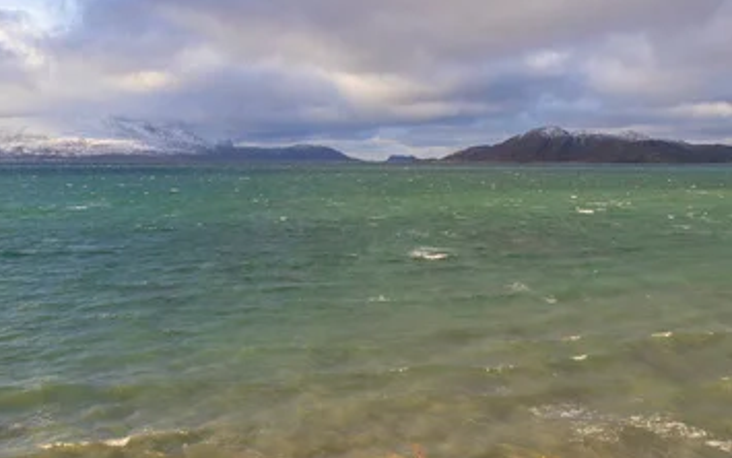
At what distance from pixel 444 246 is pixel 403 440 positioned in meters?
39.3

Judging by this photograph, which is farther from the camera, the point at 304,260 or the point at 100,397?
the point at 304,260

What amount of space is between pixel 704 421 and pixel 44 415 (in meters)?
19.2

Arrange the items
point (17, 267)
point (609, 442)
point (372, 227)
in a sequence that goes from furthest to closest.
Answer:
1. point (372, 227)
2. point (17, 267)
3. point (609, 442)

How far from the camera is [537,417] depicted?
1991 cm

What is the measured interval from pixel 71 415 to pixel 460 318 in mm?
16578

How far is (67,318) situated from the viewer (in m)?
34.3

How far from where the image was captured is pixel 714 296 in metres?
35.6

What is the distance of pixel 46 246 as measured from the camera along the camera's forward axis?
2407 inches

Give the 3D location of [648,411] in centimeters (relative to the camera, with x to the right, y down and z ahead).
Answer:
(828, 535, 2006)

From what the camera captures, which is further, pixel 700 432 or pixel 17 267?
pixel 17 267

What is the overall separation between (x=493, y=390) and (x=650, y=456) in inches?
240

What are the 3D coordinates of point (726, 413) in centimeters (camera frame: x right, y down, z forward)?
(1049, 537, 1971)

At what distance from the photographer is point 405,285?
132 ft

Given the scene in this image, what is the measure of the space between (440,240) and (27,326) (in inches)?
1438

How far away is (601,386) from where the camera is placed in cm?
2230

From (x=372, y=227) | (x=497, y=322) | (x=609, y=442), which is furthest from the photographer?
(x=372, y=227)

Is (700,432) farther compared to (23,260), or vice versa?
(23,260)

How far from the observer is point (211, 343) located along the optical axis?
28.7 m

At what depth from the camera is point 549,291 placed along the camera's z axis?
1477 inches

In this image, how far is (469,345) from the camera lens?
2735 centimetres

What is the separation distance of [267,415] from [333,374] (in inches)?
157

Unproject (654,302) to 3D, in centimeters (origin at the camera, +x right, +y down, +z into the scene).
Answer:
(1435, 364, 3416)
